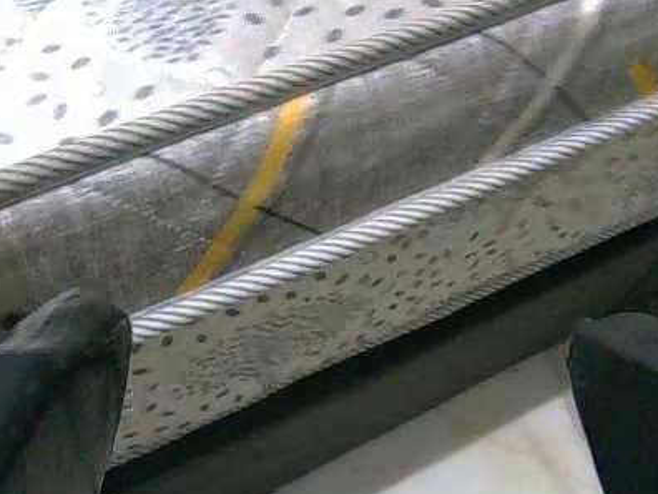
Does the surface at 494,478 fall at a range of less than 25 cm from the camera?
no
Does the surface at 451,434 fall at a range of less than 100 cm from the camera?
yes
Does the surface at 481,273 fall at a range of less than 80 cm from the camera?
yes
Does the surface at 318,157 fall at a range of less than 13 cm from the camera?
no
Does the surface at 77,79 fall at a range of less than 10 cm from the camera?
no
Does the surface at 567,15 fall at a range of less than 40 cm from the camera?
yes
